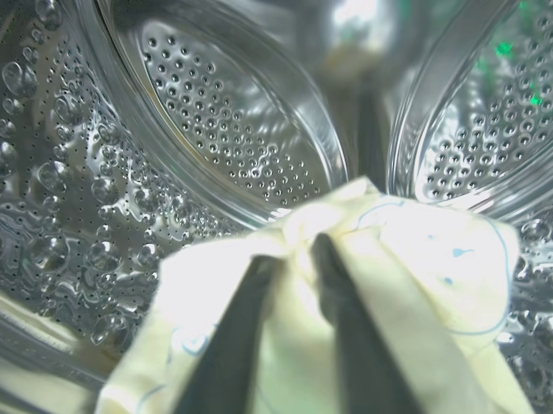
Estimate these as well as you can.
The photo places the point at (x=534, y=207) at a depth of 9.6 inches.
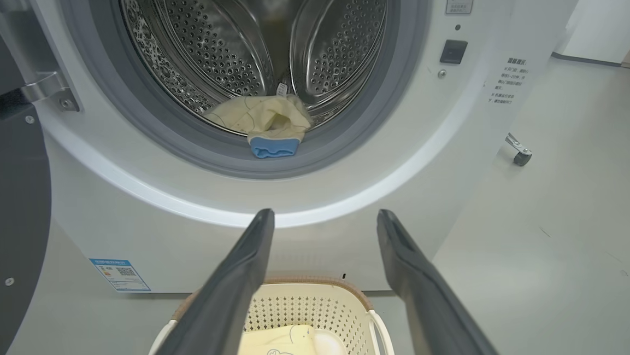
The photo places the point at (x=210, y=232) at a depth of 15.3 inches.
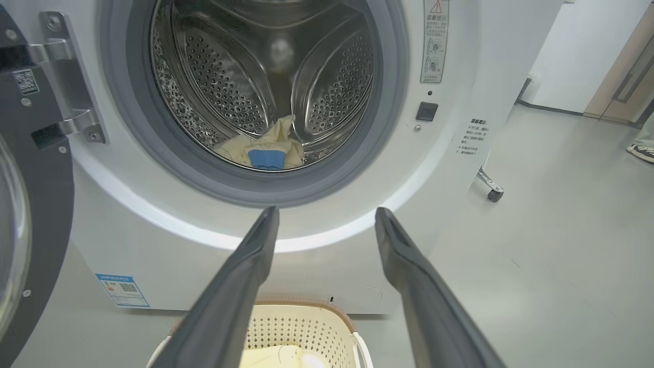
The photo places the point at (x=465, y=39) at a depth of 10.0 inches.
